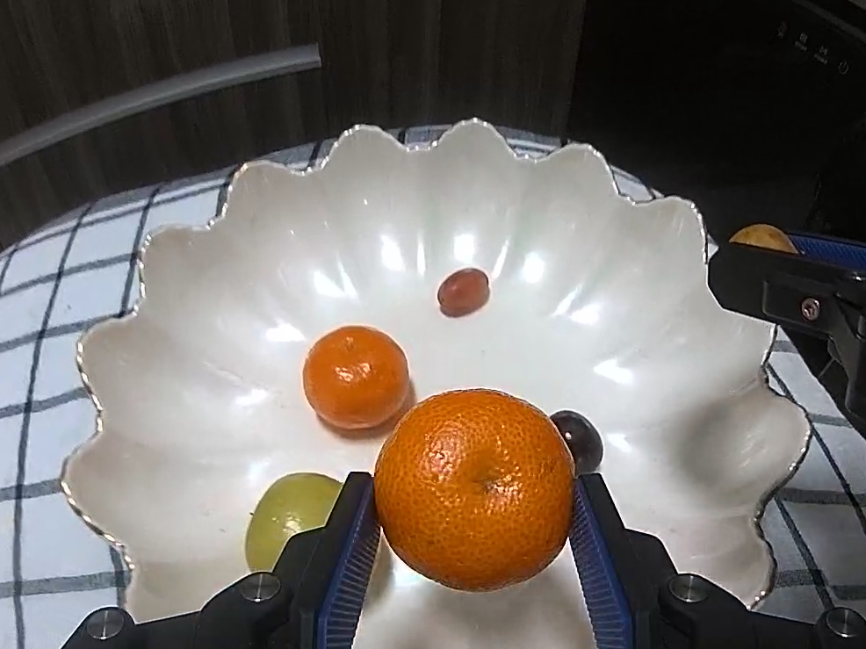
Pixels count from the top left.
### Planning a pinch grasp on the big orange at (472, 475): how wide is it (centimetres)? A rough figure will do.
4 cm or so.

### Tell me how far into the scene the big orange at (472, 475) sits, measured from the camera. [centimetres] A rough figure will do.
Close to 11 cm.

